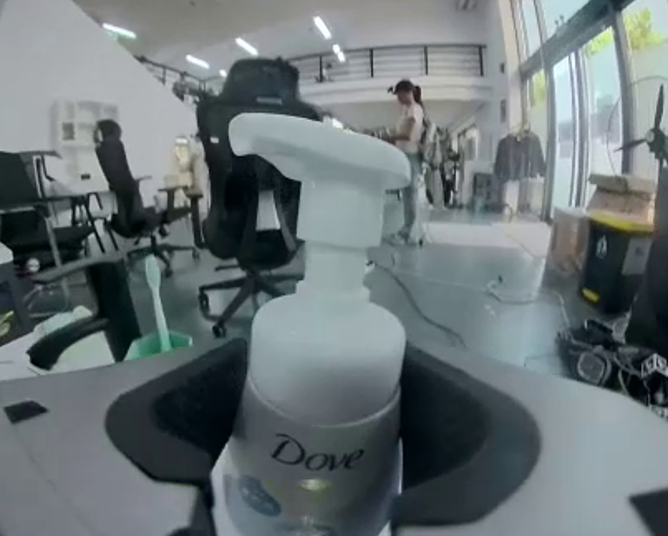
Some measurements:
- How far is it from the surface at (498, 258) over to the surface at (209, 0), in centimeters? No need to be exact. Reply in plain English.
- From the surface at (498, 258) to the surface at (209, 0) it is 889 cm.
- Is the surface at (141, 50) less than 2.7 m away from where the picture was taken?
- No.
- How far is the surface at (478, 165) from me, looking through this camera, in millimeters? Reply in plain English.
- Measured from the camera, the surface at (478, 165) is 4903 mm away.
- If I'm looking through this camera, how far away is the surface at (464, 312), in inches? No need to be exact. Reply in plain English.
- The surface at (464, 312) sits 55 in from the camera.
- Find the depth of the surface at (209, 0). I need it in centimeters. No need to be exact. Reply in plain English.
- The surface at (209, 0) lies at roughly 411 cm from the camera.
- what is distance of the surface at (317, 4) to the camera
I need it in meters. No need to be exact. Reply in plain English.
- Looking through the camera, the surface at (317, 4) is about 4.19 m away.
